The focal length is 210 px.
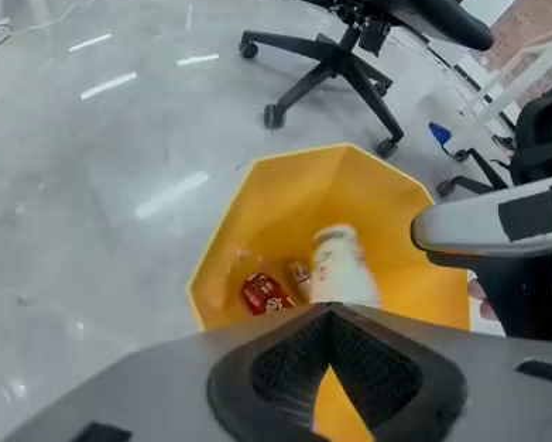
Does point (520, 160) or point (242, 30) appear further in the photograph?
point (242, 30)

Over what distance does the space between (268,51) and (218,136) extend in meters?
0.527

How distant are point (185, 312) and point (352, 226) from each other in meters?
0.305

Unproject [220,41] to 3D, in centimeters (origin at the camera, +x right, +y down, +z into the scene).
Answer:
(-24.6, -67.9, 67.3)

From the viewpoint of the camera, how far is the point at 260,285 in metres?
0.366

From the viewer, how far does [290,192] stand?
0.675ft

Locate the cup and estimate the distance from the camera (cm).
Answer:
[340,264], 19.8 cm

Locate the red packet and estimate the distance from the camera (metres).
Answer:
(268, 293), 0.364 metres

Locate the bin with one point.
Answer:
(242, 233)

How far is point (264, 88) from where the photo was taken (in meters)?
0.615

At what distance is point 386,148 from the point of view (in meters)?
0.602

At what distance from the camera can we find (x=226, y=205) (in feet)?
1.441

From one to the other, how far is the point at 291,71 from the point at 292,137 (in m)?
0.361

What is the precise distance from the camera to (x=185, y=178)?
44.0cm

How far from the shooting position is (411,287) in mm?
215

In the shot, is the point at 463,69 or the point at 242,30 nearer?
the point at 242,30

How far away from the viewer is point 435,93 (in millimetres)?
1136

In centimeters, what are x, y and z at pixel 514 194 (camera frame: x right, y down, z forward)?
(10.4, -1.0, 5.7)

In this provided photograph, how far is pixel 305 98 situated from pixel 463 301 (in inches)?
27.92

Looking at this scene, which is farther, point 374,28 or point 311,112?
point 311,112
